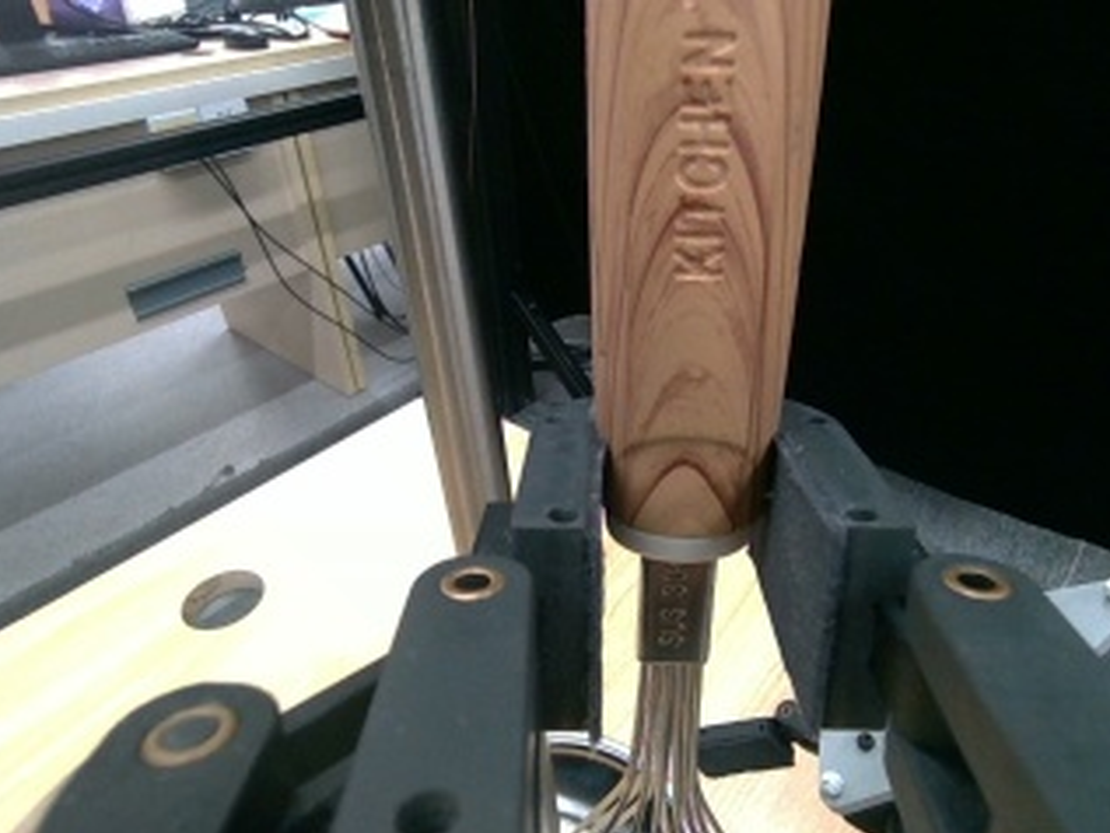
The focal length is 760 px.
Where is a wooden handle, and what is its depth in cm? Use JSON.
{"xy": [702, 64], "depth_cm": 7.6}
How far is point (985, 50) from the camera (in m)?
0.884
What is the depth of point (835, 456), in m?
0.090
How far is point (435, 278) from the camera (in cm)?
16.4
